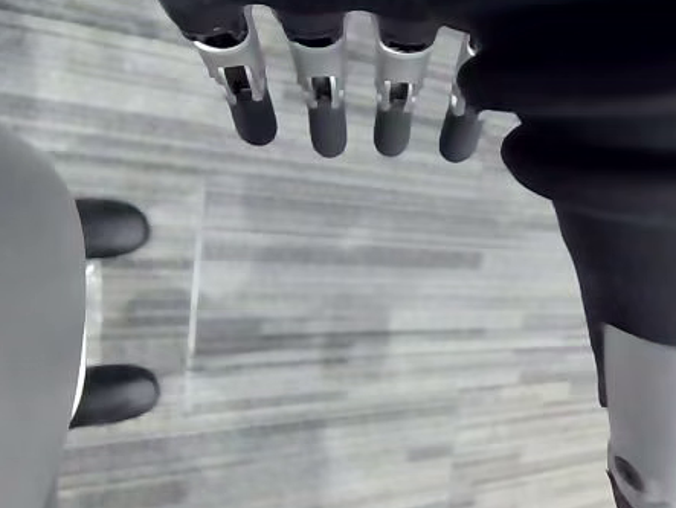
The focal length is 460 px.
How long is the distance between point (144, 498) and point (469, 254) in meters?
0.59

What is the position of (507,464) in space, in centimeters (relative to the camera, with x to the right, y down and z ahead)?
(32.4, 40.1, 86.4)

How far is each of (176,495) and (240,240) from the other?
13.50 inches

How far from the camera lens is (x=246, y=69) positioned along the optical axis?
5.43 inches

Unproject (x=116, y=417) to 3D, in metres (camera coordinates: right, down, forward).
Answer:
(-0.268, 0.199, 0.577)

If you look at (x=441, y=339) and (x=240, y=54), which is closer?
(x=240, y=54)

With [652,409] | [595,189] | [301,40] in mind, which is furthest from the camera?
[301,40]

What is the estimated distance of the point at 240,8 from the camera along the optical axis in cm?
10.9

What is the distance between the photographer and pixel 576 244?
6.6 cm

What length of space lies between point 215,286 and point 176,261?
59 mm

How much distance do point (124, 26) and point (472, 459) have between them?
857 millimetres

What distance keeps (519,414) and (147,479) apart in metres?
0.65

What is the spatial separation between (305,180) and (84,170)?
0.27m

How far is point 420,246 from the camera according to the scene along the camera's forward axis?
73.2 centimetres

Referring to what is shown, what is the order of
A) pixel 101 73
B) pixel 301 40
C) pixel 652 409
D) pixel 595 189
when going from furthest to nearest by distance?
pixel 101 73
pixel 301 40
pixel 652 409
pixel 595 189

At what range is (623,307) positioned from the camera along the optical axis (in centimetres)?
6.6

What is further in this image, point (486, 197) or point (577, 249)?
point (486, 197)

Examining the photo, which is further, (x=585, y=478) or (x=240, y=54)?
(x=585, y=478)

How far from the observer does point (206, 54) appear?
0.435ft

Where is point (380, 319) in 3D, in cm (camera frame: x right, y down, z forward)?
(6.9, 10.4, 71.7)

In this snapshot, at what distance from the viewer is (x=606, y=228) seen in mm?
58

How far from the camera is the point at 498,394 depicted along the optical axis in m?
0.84

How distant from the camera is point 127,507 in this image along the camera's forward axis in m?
0.60
